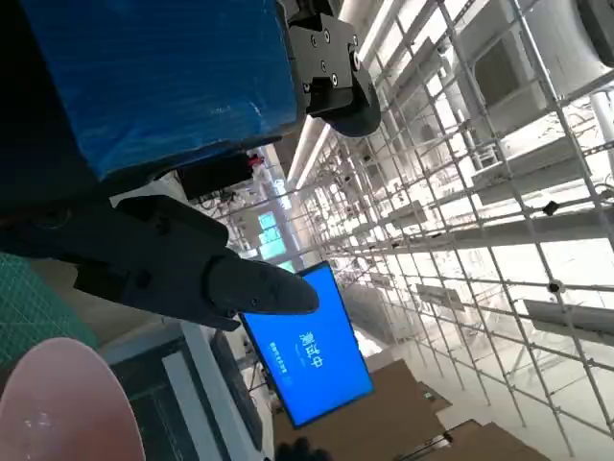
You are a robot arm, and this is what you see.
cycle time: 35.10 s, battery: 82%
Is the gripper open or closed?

Open

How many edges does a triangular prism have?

Nine edges

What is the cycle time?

The cycle time is 35.10 s.

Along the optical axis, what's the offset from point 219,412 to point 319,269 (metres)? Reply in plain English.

With point 219,412 set to zero depth, point 319,269 sits at 0.22 metres.

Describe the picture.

A tilted view past black gripper fingers shows a lit monitor with white text, a white overhead grid, a green mat and a rounded pink object.

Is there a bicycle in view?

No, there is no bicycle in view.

